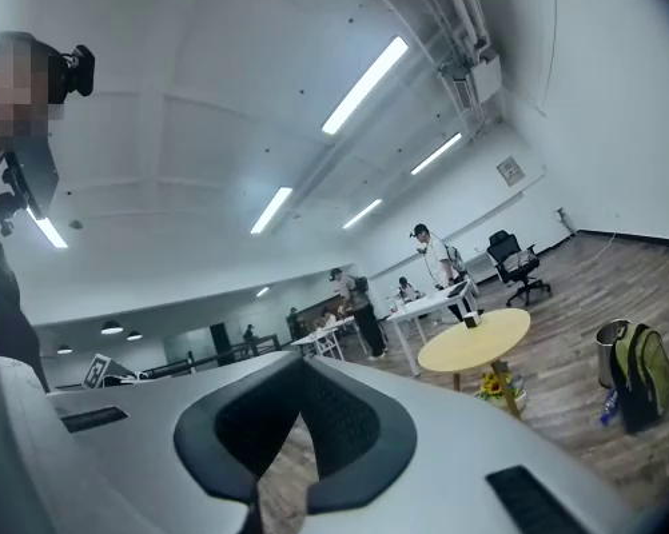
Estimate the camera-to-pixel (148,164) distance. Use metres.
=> Around 2.36 m
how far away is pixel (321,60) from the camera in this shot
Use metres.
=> Around 2.12 m
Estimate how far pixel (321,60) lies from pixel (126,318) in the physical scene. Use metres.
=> Around 10.74 m
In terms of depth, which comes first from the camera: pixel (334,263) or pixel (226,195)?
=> Pixel (226,195)
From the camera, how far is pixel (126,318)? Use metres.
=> Around 5.82 m
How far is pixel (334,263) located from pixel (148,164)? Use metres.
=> Around 6.34 m
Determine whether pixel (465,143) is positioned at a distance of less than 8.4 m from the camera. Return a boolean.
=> True
